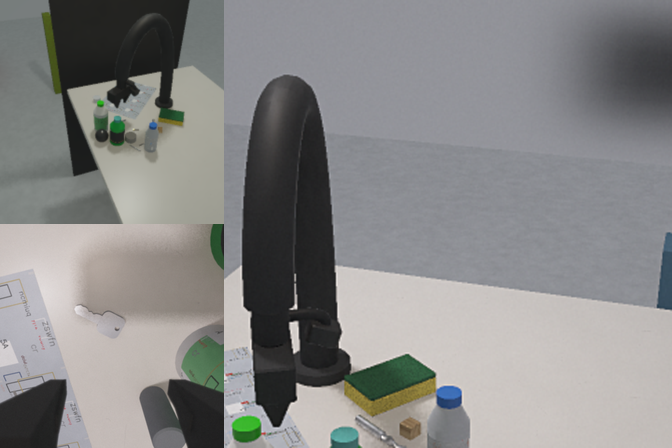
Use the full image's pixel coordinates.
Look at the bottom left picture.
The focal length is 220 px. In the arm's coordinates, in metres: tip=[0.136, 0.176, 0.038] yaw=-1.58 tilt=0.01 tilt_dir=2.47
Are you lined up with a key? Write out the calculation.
Key: at (103, 321)
Going straight down, the gripper lands at: (107, 323)
Offset right in the picture ≈ -0.003 m
Offset up in the picture ≈ 0.002 m
Picture right, in the arm's axes = (cos(yaw), sin(yaw)) = (cos(-1.58), sin(-1.58)) = (-0.009, -1.000)
Picture up, in the arm's axes = (-sin(yaw), cos(yaw)) = (1.000, -0.009)
Move = offset right · picture right + offset up · picture up = -0.003 · (-0.009, -1.000) + 0.002 · (1.000, -0.009) = (0.002, 0.003) m
New position = tip + move = (0.136, 0.176) + (0.002, 0.003) = (0.138, 0.179) m
Distance to move = √(0.002² + 0.003²) = 0.004 m
Lined up (within 0.02 m)? 0.004 < 0.02, so yes
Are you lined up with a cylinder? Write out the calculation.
Cylinder: at (161, 419)
Going straight down, the gripper lands at: (107, 323)
Offset right in the picture ≈ 0.040 m
Offset up in the picture ≈ -0.062 m
Picture right, in the arm's axes = (cos(yaw), sin(yaw)) = (cos(-1.58), sin(-1.58)) = (-0.009, -1.000)
Picture up, in the arm's axes = (-sin(yaw), cos(yaw)) = (1.000, -0.009)
Move = offset right · picture right + offset up · picture up = 0.040 · (-0.009, -1.000) + (-0.062) · (1.000, -0.009) = (-0.062, -0.039) m
New position = tip + move = (0.136, 0.176) + (-0.062, -0.039) = (0.074, 0.137) m
Distance to move = √((-0.062)² + (-0.039)²) = 0.073 m
Lined up (within 0.02 m)? 0.073 ≥ 0.02, so no
